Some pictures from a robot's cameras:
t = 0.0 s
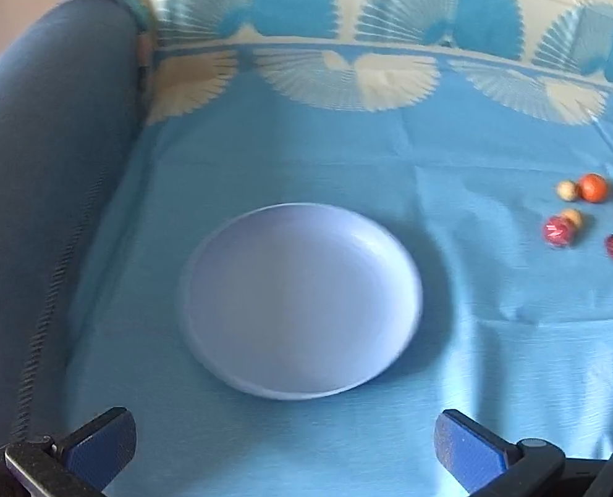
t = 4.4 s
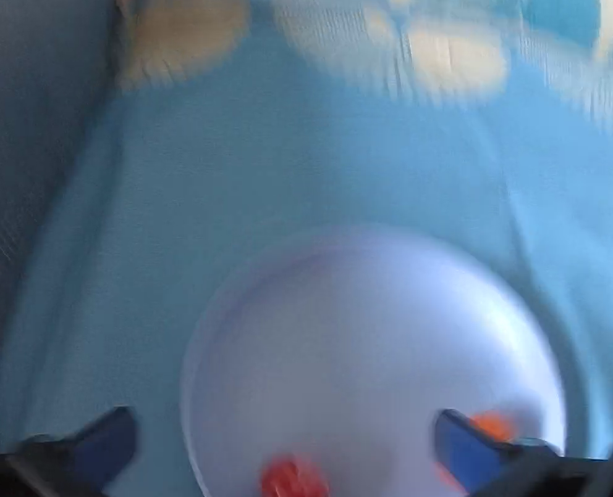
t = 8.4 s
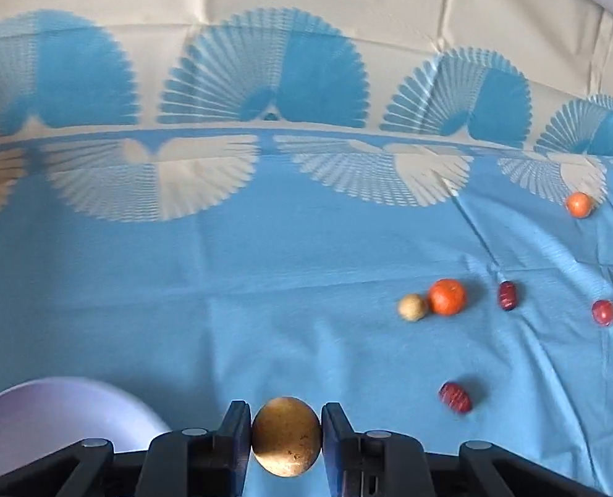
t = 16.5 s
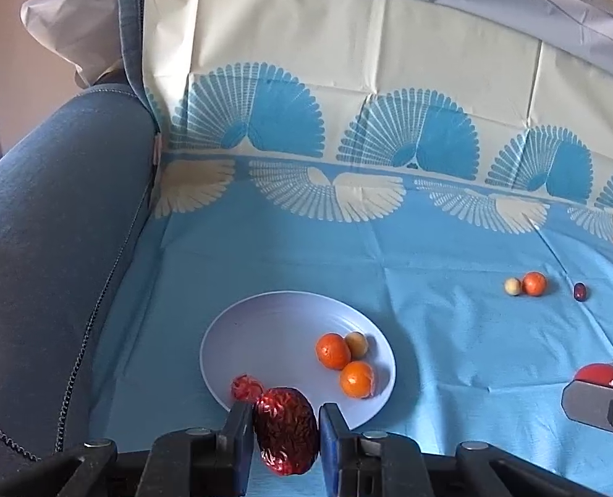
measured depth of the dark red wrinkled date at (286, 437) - 12.7 centimetres.
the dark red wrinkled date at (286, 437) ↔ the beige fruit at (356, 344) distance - 35.0 centimetres.
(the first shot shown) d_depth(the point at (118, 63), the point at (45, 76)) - 10.8 centimetres.
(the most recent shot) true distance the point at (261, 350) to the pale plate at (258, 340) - 1.3 centimetres.
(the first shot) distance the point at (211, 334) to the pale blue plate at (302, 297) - 8.3 centimetres.
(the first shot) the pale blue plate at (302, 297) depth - 38.6 centimetres.
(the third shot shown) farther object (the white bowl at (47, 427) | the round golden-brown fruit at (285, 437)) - The white bowl.
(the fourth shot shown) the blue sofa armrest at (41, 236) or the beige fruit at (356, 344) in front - The blue sofa armrest.
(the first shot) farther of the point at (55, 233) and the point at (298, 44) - The point at (298, 44).
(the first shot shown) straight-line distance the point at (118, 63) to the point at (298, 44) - 26.2 centimetres.
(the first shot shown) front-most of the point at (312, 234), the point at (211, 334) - The point at (211, 334).
